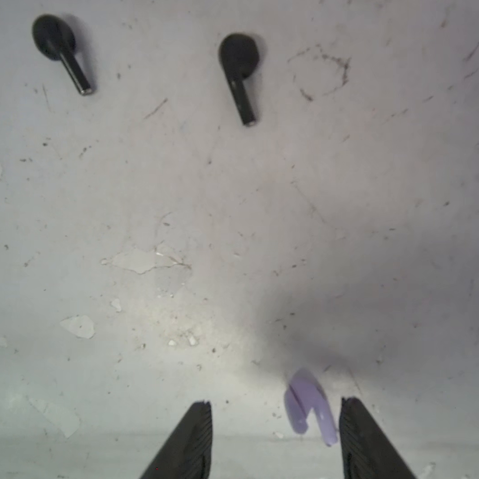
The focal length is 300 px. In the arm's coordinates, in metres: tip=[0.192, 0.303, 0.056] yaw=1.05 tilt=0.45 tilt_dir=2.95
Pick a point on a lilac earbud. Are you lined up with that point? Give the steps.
Lilac earbud: pixel (306, 408)
Where the gripper would land: (283, 358)
Offset right in the picture ≈ 0.010 m
Offset up in the picture ≈ -0.018 m
Picture right, in the arm's axes = (cos(yaw), sin(yaw)) = (cos(1.05), sin(1.05)) = (0.498, 0.867)
Picture up, in the arm's axes = (-sin(yaw), cos(yaw)) = (-0.867, 0.498)
Move = offset right × picture right + offset up × picture up = 0.010 × (0.498, 0.867) + (-0.018) × (-0.867, 0.498) = (0.021, 0.000) m
New position = tip + move = (0.192, 0.303) + (0.021, 0.000) = (0.213, 0.303) m
Length of the move = √(0.021² + 0.000²) = 0.021 m
Lined up (within 0.02 m)? 0.021 ≥ 0.02, so no
